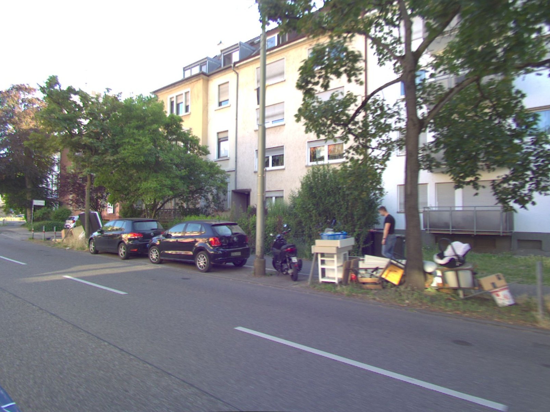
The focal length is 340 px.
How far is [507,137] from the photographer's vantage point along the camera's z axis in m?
7.45

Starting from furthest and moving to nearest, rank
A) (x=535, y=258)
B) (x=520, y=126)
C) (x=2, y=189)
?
(x=2, y=189), (x=535, y=258), (x=520, y=126)

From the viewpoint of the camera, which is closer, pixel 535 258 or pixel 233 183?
pixel 535 258

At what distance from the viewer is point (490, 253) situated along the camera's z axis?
1501cm

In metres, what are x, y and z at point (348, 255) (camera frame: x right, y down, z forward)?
(1.75, 1.16, 8.35)

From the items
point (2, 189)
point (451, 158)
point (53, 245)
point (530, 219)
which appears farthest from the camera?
point (2, 189)

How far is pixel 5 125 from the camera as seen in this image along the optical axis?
37660 millimetres

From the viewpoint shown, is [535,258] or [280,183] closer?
[535,258]

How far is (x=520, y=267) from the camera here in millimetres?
11173

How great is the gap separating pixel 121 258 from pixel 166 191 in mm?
4985

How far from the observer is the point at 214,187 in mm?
20617

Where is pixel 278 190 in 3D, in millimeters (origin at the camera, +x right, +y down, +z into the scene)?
(198, -955, 21750)

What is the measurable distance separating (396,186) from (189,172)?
35.1 ft

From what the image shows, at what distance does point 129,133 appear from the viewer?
15647 millimetres

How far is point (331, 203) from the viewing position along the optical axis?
37.8ft

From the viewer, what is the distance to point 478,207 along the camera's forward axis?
1536 centimetres

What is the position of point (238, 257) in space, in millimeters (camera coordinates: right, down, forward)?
(-1050, 1427, 9712)

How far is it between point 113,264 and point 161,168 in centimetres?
707

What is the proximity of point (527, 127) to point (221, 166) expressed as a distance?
62.5ft

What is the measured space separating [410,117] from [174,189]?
13.1 metres

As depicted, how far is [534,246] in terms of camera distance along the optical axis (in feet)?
46.6

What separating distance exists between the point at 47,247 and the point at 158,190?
23.1 feet

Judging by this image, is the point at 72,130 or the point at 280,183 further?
the point at 280,183
